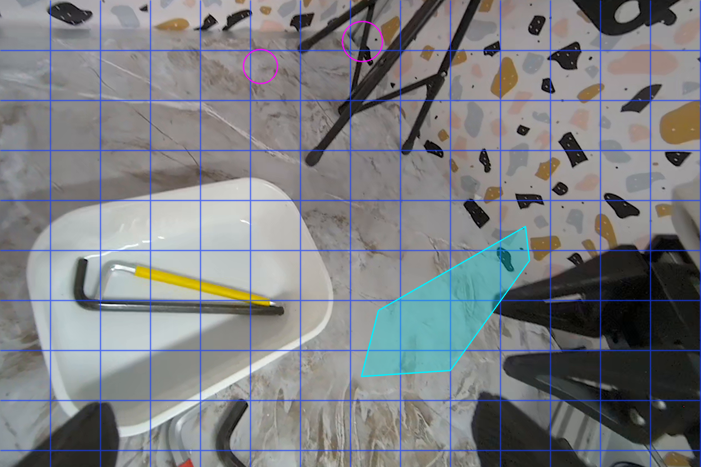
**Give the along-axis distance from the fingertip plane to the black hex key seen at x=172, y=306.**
20.8 centimeters

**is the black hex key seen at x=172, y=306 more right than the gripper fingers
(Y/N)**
N

